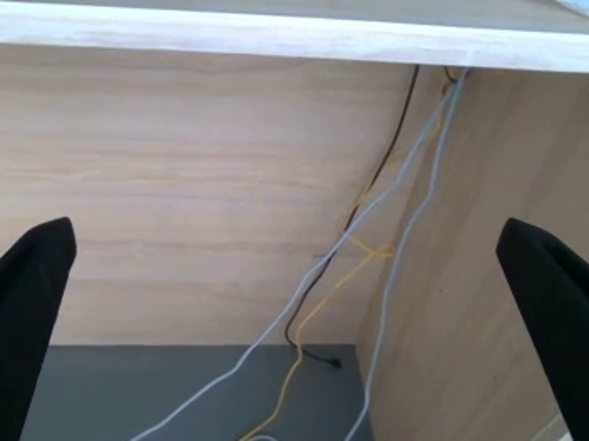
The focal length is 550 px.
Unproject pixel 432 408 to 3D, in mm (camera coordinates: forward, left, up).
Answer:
(875, -213, -298)

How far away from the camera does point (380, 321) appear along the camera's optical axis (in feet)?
3.608

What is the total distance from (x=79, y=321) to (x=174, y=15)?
3.306 feet

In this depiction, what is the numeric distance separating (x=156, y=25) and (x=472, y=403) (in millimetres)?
692

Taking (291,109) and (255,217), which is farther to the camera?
(255,217)

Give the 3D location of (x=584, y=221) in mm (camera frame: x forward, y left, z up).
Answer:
(578, -285, -3)

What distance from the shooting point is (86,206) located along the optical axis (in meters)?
0.912

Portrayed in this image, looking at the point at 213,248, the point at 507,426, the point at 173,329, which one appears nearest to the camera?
the point at 507,426

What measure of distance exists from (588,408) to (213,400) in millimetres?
1084

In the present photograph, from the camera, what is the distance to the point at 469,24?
0.261 m

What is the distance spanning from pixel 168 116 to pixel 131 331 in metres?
0.539

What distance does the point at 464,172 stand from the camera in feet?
2.643

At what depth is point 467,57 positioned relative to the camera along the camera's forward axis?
0.269 m

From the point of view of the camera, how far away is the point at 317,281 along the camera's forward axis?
3.589ft

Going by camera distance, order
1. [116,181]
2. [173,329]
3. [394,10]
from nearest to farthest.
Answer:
[394,10], [116,181], [173,329]

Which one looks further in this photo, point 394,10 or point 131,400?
point 131,400

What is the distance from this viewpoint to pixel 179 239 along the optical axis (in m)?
0.993

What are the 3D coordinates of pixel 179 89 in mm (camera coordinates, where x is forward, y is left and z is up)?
(797, 166, 184)

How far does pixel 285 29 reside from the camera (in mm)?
246

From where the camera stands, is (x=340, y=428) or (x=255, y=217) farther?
(x=340, y=428)

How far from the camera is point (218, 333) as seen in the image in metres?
1.191

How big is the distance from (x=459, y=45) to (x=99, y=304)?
97.6 centimetres

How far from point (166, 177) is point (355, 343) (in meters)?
0.593
